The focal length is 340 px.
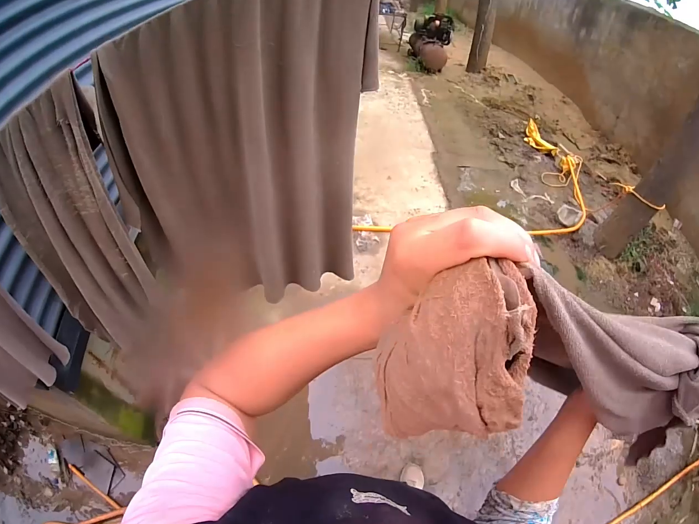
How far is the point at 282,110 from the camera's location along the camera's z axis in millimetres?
464

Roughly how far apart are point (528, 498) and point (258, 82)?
2.155 ft

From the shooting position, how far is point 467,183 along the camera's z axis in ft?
8.43

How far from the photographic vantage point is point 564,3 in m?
3.11

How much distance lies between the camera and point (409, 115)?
3.06 metres

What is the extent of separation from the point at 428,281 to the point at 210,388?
0.24 meters

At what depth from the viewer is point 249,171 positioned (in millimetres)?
520

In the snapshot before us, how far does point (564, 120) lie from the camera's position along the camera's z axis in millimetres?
3435

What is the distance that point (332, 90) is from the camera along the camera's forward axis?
1.520 ft

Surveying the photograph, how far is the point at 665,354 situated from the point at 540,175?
9.396ft

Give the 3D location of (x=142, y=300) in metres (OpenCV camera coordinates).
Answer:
(-0.431, 0.072, 0.605)

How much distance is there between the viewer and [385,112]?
10.156 feet

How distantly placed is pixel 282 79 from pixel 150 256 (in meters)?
0.40

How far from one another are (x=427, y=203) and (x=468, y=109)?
1.82m

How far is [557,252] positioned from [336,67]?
2253 millimetres

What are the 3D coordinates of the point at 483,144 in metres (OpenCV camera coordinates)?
(1.207, -1.115, 2.862)

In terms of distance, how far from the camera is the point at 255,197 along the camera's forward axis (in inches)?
22.19

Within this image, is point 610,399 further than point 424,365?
Yes

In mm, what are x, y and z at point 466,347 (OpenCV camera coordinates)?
(55, 41, 153)
